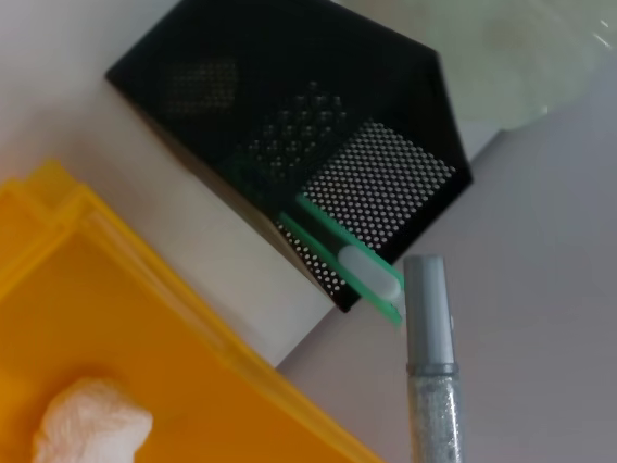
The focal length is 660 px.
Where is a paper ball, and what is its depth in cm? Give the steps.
Location: (91, 432)
Opposite edges: (38, 429), (151, 429)
Size in the image = 151 - 38 = 113 px
Physical size: about 5.1 cm
Distance = focal length * physical size / size in the image = 660 * 5.1 / 113 = 29.8 cm
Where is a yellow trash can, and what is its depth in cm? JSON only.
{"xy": [85, 315], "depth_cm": 30.9}
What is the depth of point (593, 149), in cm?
42.3
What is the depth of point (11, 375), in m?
0.302
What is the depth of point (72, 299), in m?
0.300
